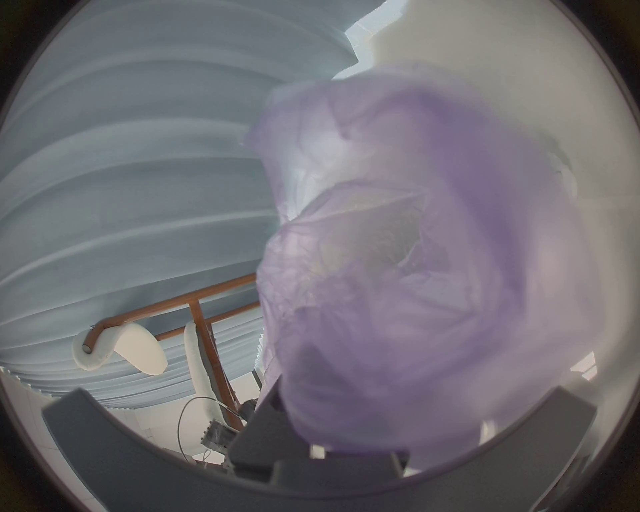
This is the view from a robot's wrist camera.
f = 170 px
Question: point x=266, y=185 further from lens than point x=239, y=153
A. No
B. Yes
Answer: B

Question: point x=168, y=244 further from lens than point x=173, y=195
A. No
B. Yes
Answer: B

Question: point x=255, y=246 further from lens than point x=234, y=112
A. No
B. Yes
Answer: B

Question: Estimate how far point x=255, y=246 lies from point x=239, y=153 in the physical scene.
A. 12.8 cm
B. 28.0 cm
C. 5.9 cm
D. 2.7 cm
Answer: B

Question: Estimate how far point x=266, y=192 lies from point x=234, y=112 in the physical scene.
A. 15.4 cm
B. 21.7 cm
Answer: B

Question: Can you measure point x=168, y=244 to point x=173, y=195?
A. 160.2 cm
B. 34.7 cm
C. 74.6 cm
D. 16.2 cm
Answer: D

